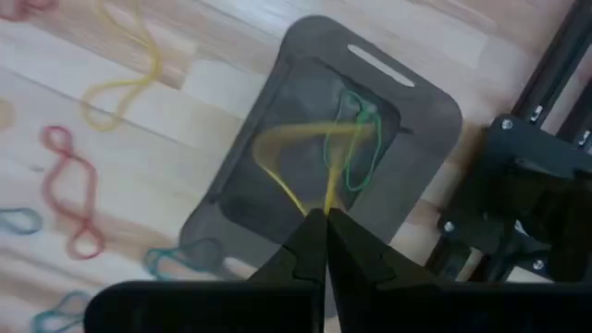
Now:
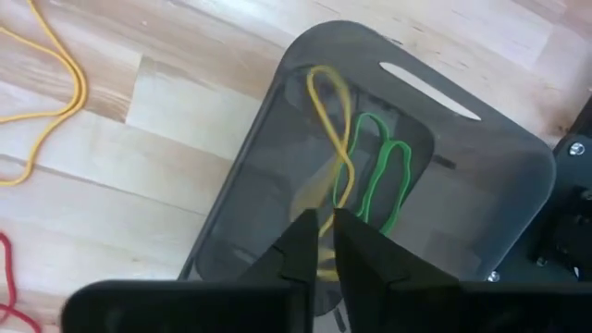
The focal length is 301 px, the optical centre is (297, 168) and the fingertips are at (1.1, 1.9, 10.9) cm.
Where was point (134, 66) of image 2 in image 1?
[192, 53]
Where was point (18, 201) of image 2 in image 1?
[104, 142]
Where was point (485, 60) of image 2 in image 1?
[438, 59]
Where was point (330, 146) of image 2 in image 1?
[320, 115]
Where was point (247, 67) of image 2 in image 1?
[266, 57]
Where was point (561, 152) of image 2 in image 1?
[495, 126]
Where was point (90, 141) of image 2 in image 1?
[156, 102]
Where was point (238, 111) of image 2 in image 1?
[257, 87]
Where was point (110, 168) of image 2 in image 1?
[166, 123]
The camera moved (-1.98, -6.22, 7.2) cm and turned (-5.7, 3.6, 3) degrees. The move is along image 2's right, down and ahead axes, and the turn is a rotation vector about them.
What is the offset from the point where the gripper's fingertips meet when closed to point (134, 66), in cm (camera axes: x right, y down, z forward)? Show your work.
In image 1: (192, 53)
Lens distortion: small
Without the rotation = (192, 53) rotated by (5.7, -3.6, -3) degrees = (158, 20)
Disparity in y = 20 - 66 = -46 px
Pixels from centre = 20 - 168 = -148 px
Depth = (focal length * move down - pixels from centre * move ahead) / disparity = (301 * (-6.22) - (-148) * 7.2) / (-46) = (-1872.22 - (-1065.6)) / (-46) = -806.62 / (-46) = 17.5 cm
Right of the camera = (x - centre x) * depth / focal length = (134 - 297) * 17.5 / 301 = -9.5 cm
Down from the camera = (y - centre y) * depth / focal length = (66 - 168) * 17.5 / 301 = -5.9 cm
Offset = (right, down, depth) - fingertips = (-9.5, -5.9, 17.5) - (1.1, 1.9, 10.9) = (-10.6, -7.8, 6.6) cm
Is that point where the fingertips would close? no
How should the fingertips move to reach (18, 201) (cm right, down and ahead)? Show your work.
In image 1: (104, 142)
Lens distortion: small
Without the rotation = (104, 142) rotated by (5.7, -3.6, -3) degrees = (72, 121)
Disparity in y = 121 - 201 = -80 px
Pixels from centre = 121 - 168 = -47 px
Depth = (focal length * move down - pixels from centre * move ahead) / disparity = (301 * (-6.22) - (-47) * 7.2) / (-80) = (-1872.22 - (-338.4)) / (-80) = -1533.82 / (-80) = 19.2 cm
Right of the camera ≈ -18.1 cm
Down from the camera ≈ 2.1 cm
Offset = (right, down, depth) - fingertips = (-18.1, 2.1, 19.2) - (1.1, 1.9, 10.9) = (-19.2, 0.2, 8.3) cm
Is that point where the fingertips would close? no
